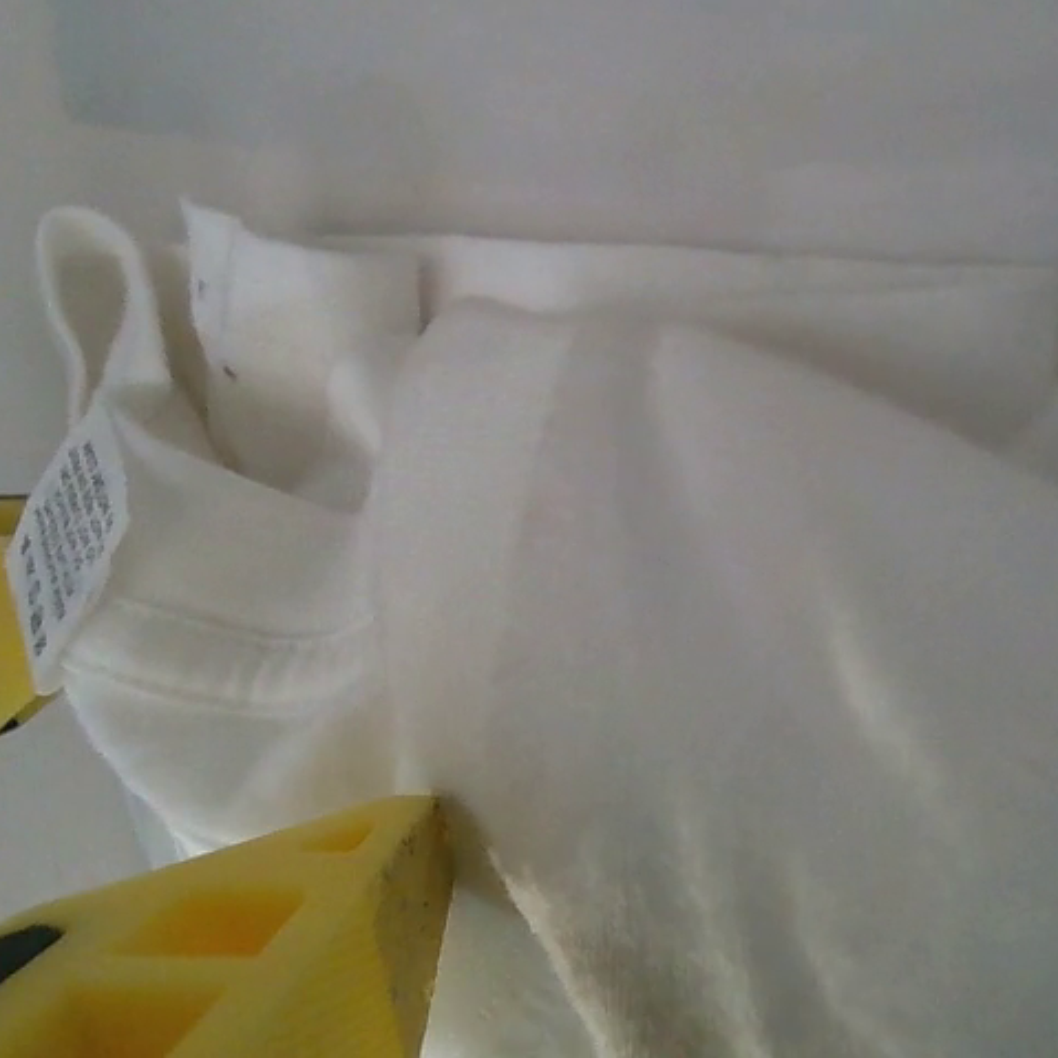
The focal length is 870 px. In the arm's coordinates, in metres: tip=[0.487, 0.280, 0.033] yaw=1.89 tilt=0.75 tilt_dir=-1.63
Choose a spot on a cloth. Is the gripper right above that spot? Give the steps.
Cloth: at (840, 738)
Going straight down, the gripper lands at: (668, 838)
Error right in the picture ≈ 0.021 m
Error up in the picture ≈ 0.019 m
Picture right, in the arm's axes = (cos(yaw), sin(yaw)) = (cos(1.89), sin(1.89)) = (-0.314, 0.949)
Picture up, in the arm's axes = (-sin(yaw), cos(yaw)) = (-0.949, -0.314)
Move = error right × picture right + error up × picture up = 0.021 × (-0.314, 0.949) + 0.019 × (-0.949, -0.314) = (-0.025, 0.014) m
New position = tip + move = (0.487, 0.280) + (-0.025, 0.014) = (0.462, 0.294) m
Length of the move = √((-0.025)² + 0.014²) = 0.029 m
Lined up (within 0.02 m)? 0.029 ≥ 0.02, so no
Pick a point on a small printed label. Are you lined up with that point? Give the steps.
Small printed label: at (54, 570)
Going straight down, the gripper lands at: (668, 838)
Error right in the picture ≈ -0.096 m
Error up in the picture ≈ 0.018 m
Picture right, in the arm's axes = (cos(yaw), sin(yaw)) = (cos(1.89), sin(1.89)) = (-0.314, 0.949)
Picture up, in the arm's axes = (-sin(yaw), cos(yaw)) = (-0.949, -0.314)
Move = error right × picture right + error up × picture up = -0.096 × (-0.314, 0.949) + 0.018 × (-0.949, -0.314) = (0.013, -0.097) m
New position = tip + move = (0.487, 0.280) + (0.013, -0.097) = (0.500, 0.183) m
Length of the move = √(0.013² + (-0.097)²) = 0.098 m
Lined up (within 0.02 m)? 0.098 ≥ 0.02, so no
